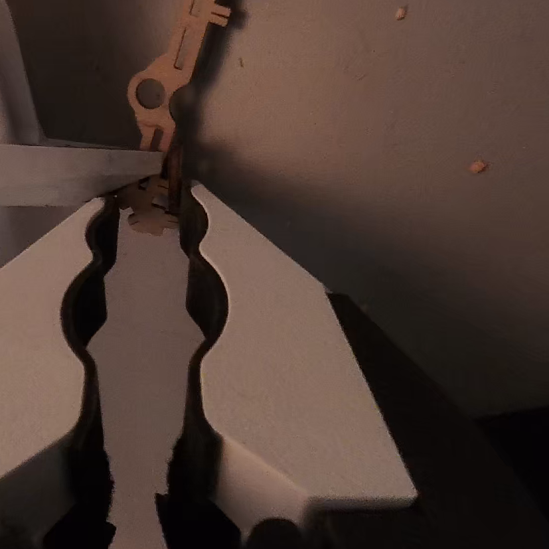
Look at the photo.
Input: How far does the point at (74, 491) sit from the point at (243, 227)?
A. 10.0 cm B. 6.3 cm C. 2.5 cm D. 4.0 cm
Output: B
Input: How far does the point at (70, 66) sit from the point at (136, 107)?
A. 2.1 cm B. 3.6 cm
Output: B
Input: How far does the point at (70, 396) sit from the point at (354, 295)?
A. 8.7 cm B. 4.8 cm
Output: A
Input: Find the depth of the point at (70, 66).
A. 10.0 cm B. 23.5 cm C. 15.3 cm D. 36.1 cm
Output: C
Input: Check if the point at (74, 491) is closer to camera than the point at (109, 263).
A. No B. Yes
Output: B
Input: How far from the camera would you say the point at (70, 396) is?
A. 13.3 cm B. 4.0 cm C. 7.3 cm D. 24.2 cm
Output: C
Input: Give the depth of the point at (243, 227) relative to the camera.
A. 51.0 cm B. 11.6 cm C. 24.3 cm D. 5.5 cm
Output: B
